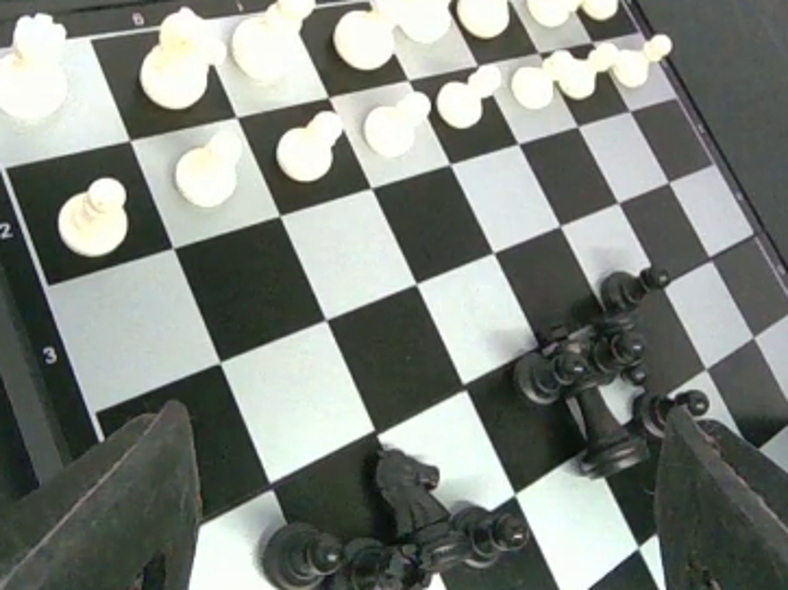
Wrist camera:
Along the approach axis, how far is the glossy checked board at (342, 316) ahead of the jaws (millimetres)? Return JSON. Answer: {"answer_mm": 120}
What's the image-vertical offset of the black pawn at (303, 556) from the gripper's line in the wrist camera (millimetres)? Return JSON. Use signs: + is down. Answer: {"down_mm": 87}
Sideways distance, fingertips to the glossy checked board (millimetres)? Return JSON. Count right as positive. Answer: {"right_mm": -25}
